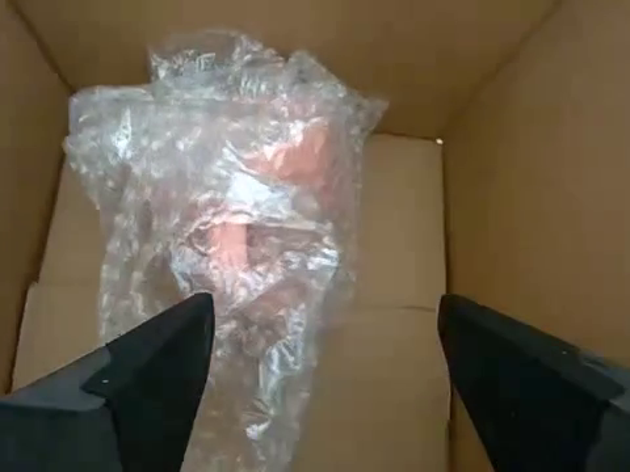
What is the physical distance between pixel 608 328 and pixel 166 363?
16.9 centimetres

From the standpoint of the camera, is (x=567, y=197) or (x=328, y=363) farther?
(x=328, y=363)

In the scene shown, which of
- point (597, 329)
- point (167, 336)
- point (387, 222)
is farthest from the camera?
point (387, 222)

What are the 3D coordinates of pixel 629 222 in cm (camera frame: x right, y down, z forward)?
(11.7, -0.5, 16.3)

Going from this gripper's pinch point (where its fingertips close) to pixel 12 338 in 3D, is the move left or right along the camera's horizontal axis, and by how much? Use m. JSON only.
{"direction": "left", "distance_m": 0.174}

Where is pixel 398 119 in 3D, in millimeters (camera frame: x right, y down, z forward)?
(58, -81, 300)

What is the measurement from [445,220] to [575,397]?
0.247 m

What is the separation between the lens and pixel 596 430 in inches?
2.41

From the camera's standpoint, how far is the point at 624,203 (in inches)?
6.50

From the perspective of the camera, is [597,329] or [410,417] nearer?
[597,329]

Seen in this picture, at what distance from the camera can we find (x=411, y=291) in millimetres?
287

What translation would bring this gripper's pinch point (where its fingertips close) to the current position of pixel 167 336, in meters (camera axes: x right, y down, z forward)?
(-0.032, -0.001, -0.032)

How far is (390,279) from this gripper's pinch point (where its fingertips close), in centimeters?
18.4

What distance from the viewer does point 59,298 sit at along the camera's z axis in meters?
0.242

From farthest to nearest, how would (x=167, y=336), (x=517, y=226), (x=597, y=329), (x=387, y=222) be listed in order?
(x=387, y=222)
(x=517, y=226)
(x=597, y=329)
(x=167, y=336)

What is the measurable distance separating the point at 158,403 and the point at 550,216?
193 mm

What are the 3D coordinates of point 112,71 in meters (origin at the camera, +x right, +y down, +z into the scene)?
(-0.124, -0.100, 0.252)

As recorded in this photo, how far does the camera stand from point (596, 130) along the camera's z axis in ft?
0.590

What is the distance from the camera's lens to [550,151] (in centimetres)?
20.5

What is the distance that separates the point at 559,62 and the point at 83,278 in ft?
0.911

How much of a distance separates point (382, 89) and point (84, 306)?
224 millimetres

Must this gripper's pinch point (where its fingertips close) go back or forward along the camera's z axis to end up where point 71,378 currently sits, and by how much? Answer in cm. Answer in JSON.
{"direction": "back", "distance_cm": 4.9}

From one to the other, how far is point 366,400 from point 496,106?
190 millimetres

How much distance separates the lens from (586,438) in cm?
6.3

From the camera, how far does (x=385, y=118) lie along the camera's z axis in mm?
298

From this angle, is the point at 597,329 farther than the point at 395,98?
No

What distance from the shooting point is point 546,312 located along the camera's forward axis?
7.89 inches
